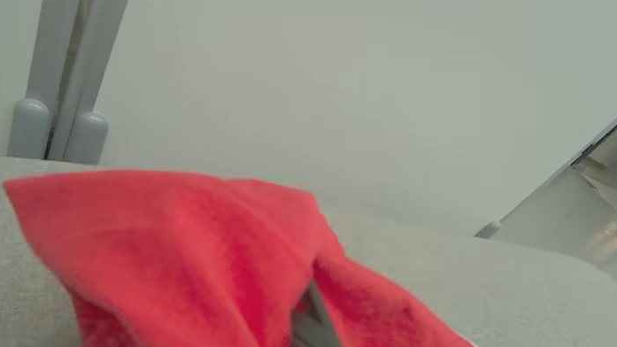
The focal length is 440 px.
In terms of distance to the camera, between point (53, 312) and point (550, 128) the larger belongs to point (550, 128).
The distance between the lens and point (172, 135) is 0.625 m.
Seen from the camera, point (586, 318) lies at a depth of 0.570 m.
Between point (481, 307) and point (412, 136), the one more in the foreground is point (481, 307).
Point (481, 307) and point (172, 135) are 0.454 m apart.
Point (586, 318) and point (550, 128) are 0.468 m apart.
